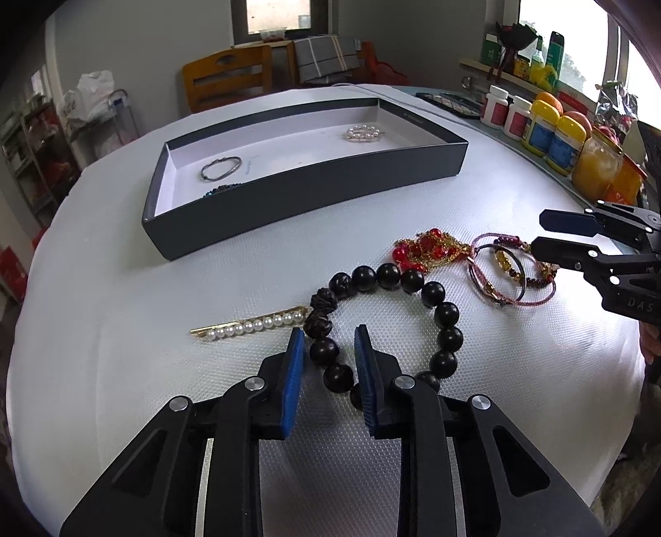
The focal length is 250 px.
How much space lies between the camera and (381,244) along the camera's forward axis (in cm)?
17.3

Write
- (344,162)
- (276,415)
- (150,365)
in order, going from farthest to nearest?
(344,162), (150,365), (276,415)

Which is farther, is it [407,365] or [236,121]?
[236,121]

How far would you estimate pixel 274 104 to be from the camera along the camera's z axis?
16.12 inches

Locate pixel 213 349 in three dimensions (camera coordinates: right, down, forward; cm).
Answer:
(-6.5, 4.2, 12.6)

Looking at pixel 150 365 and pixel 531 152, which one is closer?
pixel 150 365

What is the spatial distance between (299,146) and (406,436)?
28.7 cm

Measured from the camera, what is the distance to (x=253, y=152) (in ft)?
0.857

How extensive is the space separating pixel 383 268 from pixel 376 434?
98 mm

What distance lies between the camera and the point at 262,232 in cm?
18.1

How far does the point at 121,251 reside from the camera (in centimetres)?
17.4

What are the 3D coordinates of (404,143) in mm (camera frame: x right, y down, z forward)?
(91, -161, 278)

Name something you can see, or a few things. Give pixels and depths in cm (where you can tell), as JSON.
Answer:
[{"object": "black bead bracelet", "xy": [388, 322]}, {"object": "dark tray", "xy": [314, 194], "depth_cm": 18.4}, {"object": "pearl hair clip", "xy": [248, 326], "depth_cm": 13.2}]

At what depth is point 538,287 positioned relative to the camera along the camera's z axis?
146mm

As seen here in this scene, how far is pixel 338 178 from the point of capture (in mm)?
181

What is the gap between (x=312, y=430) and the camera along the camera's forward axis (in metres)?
0.102

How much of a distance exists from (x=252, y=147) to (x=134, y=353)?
255mm

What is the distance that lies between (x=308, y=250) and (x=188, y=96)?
120.3 centimetres
